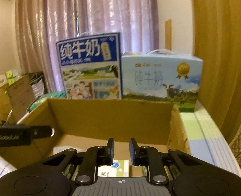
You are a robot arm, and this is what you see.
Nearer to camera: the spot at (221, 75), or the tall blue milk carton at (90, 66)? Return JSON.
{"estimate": "tall blue milk carton at (90, 66)"}
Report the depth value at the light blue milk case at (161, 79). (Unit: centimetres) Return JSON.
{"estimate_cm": 40.5}
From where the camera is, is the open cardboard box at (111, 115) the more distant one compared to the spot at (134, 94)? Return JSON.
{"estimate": false}
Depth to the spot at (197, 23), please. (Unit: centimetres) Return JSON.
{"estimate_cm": 41.7}
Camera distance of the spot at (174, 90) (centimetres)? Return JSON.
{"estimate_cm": 41.5}
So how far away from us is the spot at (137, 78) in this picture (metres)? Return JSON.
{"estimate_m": 0.418}
